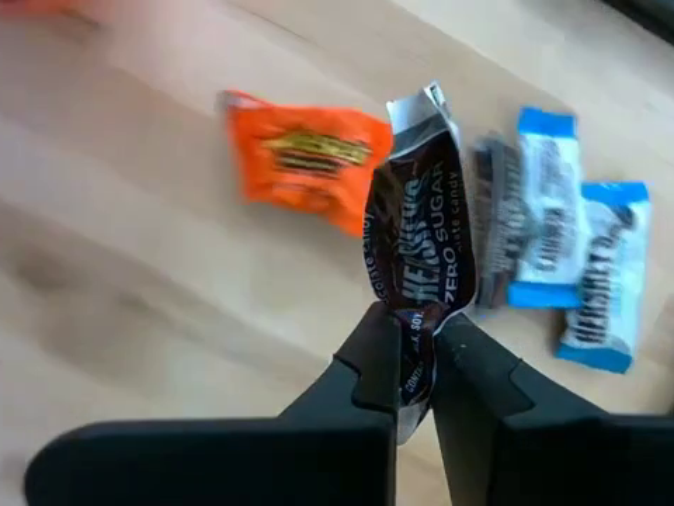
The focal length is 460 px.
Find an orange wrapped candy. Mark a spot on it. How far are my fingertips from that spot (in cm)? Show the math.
Where the fingertips would meet: at (425, 327), depth ~ 10.9 cm
Orange wrapped candy: at (304, 148), depth ~ 19.6 cm
Ahead = object depth - fingertip depth = 19.6 - 10.9 = 8.7 cm
Right of the fingertips ~ -4.4 cm
Down from the fingertips ~ -6.2 cm
Distance = sqrt(ahead**2 + right**2 + down**2) = sqrt(8.7**2 + (-4.4)**2 + (-6.2)**2) = 11.6 cm
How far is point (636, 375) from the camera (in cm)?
23.0
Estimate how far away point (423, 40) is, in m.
0.21
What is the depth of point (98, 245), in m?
0.21
